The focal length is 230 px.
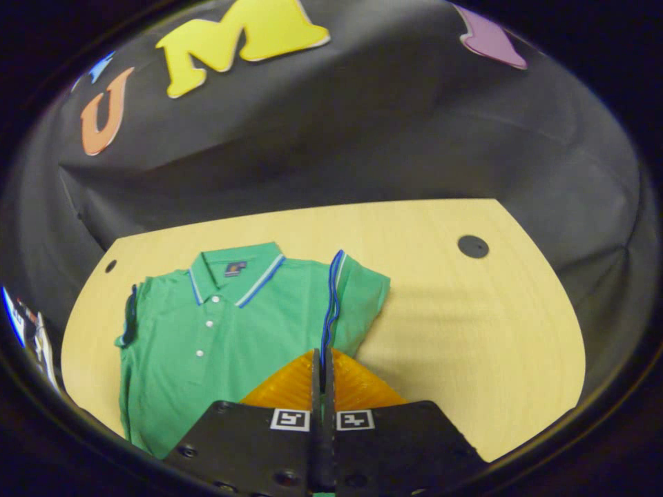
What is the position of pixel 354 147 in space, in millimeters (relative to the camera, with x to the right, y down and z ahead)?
(42, -205, 356)

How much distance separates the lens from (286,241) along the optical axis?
35.5cm

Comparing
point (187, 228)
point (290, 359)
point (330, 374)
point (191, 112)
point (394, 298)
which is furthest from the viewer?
point (187, 228)

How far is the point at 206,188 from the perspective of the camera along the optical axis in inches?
17.77

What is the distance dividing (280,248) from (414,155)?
0.301 meters

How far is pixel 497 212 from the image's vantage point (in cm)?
34.5

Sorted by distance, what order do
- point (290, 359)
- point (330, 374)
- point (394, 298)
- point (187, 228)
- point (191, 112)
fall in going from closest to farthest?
point (330, 374) → point (290, 359) → point (394, 298) → point (191, 112) → point (187, 228)

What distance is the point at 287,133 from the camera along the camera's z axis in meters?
0.340

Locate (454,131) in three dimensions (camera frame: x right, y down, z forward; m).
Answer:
(0.217, -0.235, 0.291)

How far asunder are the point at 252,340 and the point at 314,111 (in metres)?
0.393

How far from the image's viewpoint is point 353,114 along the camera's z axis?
0.302 metres

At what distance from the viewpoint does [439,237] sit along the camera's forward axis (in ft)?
1.042

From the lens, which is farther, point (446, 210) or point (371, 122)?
point (446, 210)

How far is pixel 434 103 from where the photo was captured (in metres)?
0.256

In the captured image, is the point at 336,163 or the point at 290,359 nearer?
the point at 290,359

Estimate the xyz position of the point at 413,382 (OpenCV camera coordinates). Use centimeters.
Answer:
(8.4, 15.1, 17.1)

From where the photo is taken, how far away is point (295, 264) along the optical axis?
31.1cm

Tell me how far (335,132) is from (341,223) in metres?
0.185

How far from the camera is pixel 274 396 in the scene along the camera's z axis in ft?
0.248

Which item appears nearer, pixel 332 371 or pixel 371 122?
pixel 332 371

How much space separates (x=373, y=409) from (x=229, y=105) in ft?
1.554

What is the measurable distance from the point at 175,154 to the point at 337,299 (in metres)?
0.499

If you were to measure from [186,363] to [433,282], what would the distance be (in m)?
0.339
